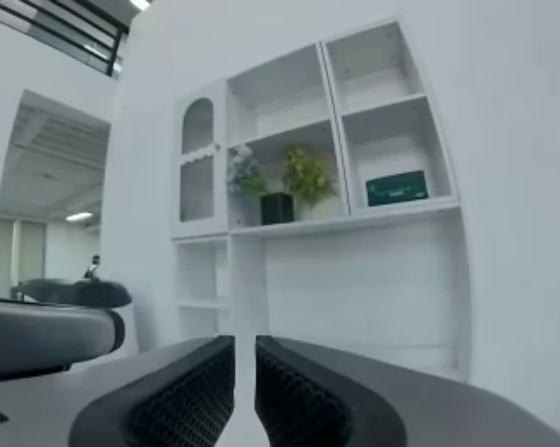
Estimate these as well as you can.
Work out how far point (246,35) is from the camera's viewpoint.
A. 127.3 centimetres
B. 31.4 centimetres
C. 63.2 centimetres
A
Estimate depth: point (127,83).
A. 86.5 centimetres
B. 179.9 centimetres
B
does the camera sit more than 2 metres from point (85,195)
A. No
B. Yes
B
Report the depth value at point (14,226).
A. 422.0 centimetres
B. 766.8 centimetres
A
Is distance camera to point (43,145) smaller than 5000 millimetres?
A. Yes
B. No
A
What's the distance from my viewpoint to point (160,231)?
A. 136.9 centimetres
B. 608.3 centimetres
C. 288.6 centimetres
A
